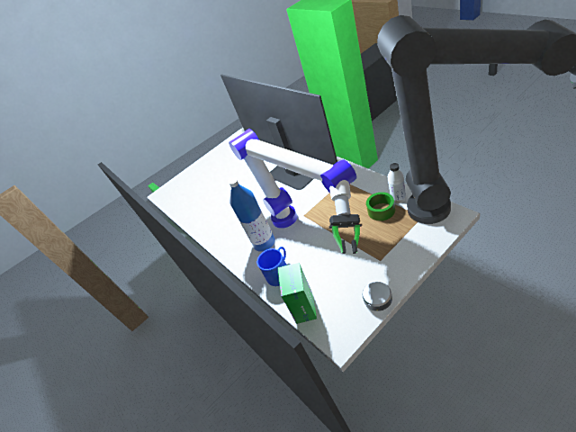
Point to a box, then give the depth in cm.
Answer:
[297,292], 108.5 cm

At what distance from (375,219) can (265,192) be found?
0.402 metres

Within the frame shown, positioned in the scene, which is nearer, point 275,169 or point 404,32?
point 404,32

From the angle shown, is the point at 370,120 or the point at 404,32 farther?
the point at 370,120

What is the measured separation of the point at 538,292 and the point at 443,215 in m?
0.903

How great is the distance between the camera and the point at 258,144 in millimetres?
1324

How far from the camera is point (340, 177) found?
1185mm

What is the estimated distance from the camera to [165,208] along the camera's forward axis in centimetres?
181.0

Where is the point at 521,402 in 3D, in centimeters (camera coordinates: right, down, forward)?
(90.9, 72.7, 153.3)

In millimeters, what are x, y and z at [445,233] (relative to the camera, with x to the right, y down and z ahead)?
(505, 56, 1267)

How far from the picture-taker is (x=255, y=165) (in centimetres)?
137.6

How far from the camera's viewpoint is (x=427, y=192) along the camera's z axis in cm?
121.9

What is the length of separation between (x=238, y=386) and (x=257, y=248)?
864 millimetres

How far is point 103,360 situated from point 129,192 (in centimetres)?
128.4

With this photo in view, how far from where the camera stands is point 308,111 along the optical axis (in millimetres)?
1344

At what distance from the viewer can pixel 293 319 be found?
117.6 cm

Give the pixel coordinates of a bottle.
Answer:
[250,216]

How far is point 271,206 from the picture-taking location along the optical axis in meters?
1.417

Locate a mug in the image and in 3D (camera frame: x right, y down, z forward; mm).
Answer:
[271, 261], at (-57, 156, 1349)
